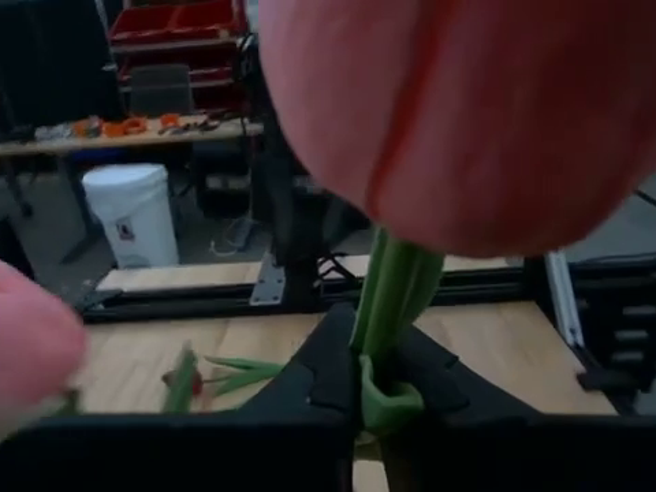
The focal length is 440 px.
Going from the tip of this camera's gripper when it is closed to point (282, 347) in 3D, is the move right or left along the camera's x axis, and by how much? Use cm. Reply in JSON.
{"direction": "left", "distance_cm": 7.4}

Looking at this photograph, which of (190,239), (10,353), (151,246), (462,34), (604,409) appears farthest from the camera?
(190,239)

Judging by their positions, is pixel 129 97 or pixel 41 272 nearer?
pixel 41 272

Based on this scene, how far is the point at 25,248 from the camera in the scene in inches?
119.62

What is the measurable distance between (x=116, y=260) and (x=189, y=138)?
0.84 metres

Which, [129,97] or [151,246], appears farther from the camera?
[129,97]

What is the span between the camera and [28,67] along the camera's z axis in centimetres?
366.0

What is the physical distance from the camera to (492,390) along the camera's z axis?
65mm

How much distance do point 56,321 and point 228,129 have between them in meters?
2.58

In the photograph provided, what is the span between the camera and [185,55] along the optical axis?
3411 millimetres

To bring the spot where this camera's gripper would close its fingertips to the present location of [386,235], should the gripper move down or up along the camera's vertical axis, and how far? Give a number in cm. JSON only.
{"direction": "up", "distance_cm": 2.2}

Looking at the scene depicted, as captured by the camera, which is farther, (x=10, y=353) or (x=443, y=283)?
(x=443, y=283)

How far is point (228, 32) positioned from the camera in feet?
11.19

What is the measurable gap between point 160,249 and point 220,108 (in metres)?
1.22

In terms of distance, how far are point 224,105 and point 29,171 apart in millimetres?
2455

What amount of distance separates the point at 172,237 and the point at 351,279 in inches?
85.17

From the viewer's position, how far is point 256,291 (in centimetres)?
72.0

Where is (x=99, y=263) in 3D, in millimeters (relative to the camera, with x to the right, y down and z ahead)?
(-1426, 107, 2738)

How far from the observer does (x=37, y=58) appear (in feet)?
11.97

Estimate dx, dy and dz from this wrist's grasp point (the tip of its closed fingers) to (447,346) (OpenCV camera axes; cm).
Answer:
(15.1, 11.5, 48.6)

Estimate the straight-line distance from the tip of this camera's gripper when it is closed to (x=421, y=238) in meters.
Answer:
0.05

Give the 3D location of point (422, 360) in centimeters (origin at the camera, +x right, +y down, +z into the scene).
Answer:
(1.6, 1.9, 7.5)

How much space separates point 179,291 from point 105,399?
0.755ft

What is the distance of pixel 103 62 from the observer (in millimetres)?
3650

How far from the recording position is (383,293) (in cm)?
7.7

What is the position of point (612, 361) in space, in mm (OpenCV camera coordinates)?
(450, 183, 693)

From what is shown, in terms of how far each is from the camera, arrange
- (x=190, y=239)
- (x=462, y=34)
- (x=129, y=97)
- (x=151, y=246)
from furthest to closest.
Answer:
(x=129, y=97) → (x=190, y=239) → (x=151, y=246) → (x=462, y=34)
